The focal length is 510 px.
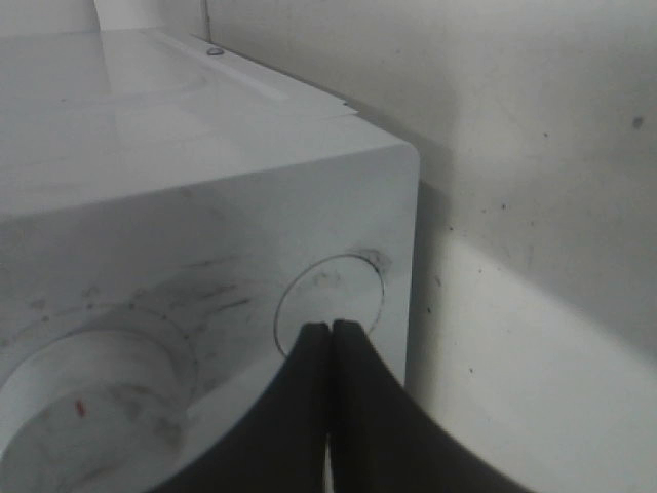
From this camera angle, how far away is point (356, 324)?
0.116 meters

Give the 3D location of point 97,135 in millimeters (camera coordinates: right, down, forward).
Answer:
(-62, -24, 138)

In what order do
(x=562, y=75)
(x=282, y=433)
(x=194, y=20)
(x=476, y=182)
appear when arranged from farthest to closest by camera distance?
(x=194, y=20)
(x=476, y=182)
(x=562, y=75)
(x=282, y=433)

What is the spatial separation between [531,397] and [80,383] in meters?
0.117

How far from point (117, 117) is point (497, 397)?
0.143 m

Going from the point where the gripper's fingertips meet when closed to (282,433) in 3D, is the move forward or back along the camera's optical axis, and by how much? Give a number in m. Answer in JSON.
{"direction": "back", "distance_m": 0.047}

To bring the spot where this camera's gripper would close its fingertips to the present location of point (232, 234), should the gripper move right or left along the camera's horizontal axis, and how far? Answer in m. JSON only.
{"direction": "left", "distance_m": 0.023}

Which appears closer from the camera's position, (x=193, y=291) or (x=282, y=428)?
(x=282, y=428)

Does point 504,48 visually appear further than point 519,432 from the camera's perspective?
No

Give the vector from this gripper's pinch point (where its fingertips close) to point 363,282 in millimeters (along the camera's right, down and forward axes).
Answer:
(10, -15, 27)

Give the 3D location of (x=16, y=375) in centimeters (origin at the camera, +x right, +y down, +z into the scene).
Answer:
(-6.3, 3.0, 10.4)

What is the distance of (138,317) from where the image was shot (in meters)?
0.115

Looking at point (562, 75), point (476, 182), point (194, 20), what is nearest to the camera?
point (562, 75)

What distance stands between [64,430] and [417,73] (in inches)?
5.24

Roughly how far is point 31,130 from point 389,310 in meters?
0.113

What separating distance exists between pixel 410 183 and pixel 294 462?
92mm

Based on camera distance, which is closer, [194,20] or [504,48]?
[504,48]

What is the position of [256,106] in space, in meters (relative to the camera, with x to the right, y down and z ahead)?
(-0.024, -0.039, 0.167)

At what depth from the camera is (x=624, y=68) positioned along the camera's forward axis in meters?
0.104

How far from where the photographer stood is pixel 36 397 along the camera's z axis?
0.098 meters

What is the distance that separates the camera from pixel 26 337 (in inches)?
4.14

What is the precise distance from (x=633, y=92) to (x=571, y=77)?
0.015 meters

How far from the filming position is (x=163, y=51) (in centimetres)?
26.6

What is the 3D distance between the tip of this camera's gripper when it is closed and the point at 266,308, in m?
0.023

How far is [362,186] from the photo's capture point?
135 mm

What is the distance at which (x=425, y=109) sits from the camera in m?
0.162

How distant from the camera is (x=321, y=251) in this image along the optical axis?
0.136 m
